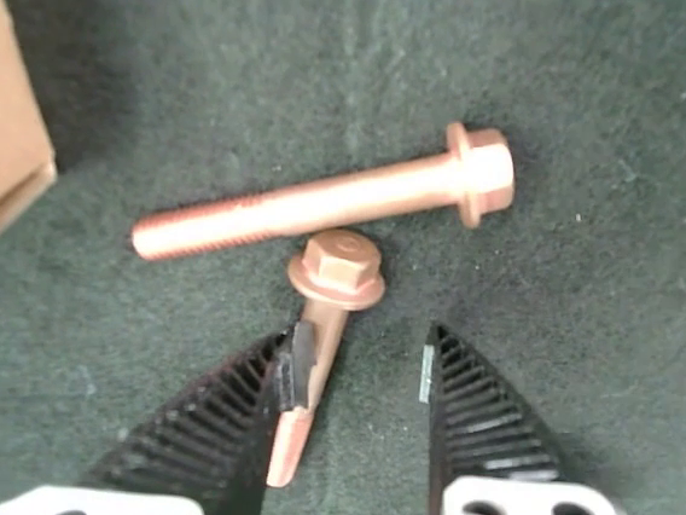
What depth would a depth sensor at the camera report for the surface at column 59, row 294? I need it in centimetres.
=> approximately 12.7 centimetres
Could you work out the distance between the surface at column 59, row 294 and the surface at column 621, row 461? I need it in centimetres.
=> approximately 16.0 centimetres
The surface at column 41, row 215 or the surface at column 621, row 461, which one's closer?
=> the surface at column 41, row 215
